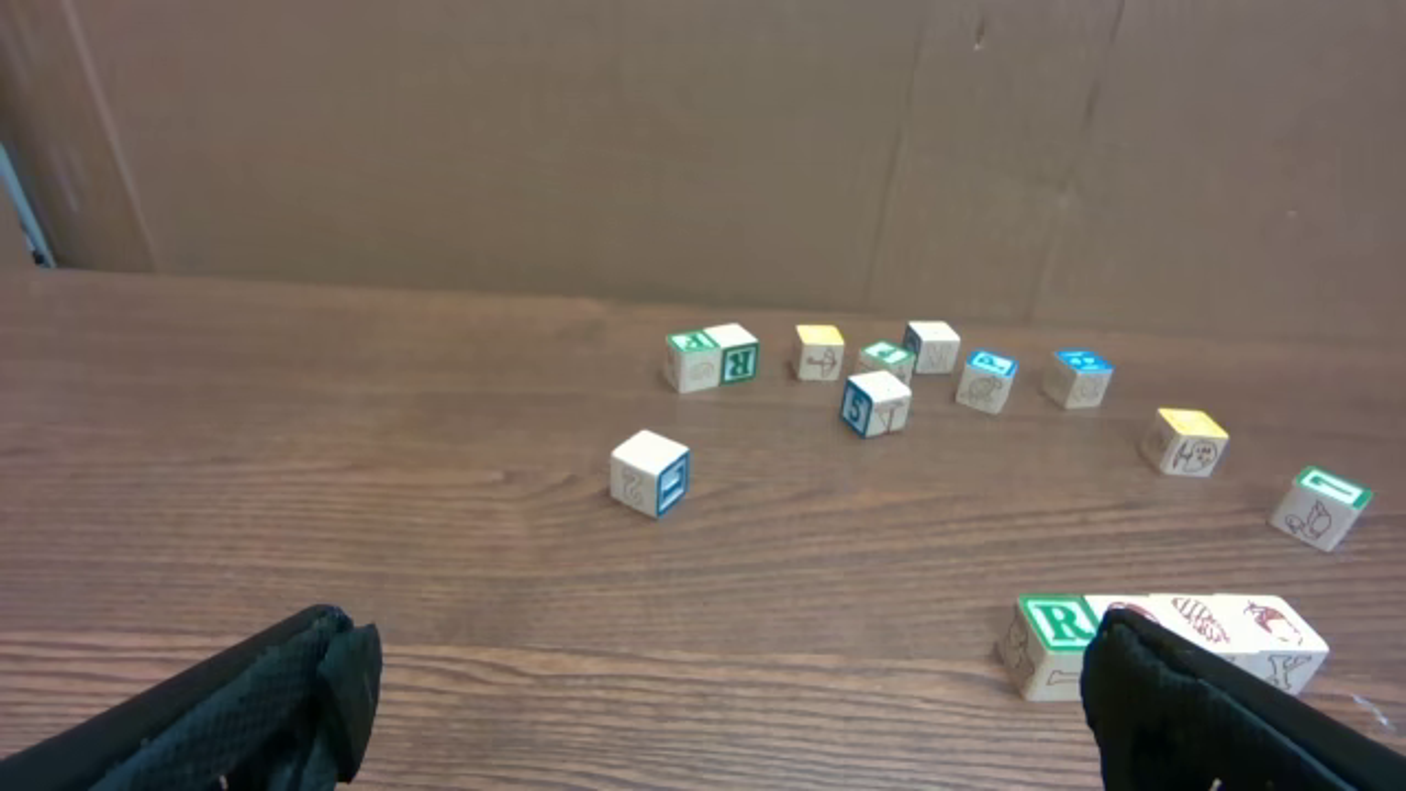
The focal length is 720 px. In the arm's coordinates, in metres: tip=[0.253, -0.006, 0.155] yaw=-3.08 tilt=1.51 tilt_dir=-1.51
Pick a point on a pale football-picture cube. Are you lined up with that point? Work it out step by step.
Pale football-picture cube: at (651, 462)
Spot straight below the gripper: below the image
Offset right in the image ≈ -0.018 m
Offset up in the image ≈ 0.235 m
Image right, in the arm's axes = (cos(yaw), sin(yaw)) = (cos(-3.08), sin(-3.08)) = (-0.998, -0.062)
Image up, in the arm's axes = (-sin(yaw), cos(yaw)) = (0.062, -0.998)
Move = offset right × image right + offset up × image up = -0.018 × (-0.998, -0.062) + 0.235 × (0.062, -0.998) = (0.033, -0.233) m
Target = tip + move = (0.253, -0.006) + (0.033, -0.233) = (0.286, -0.239) m
Distance to move = √(0.033² + (-0.233)²) = 0.235 m
Lined up (within 0.02 m)? 0.235 ≥ 0.02, so no
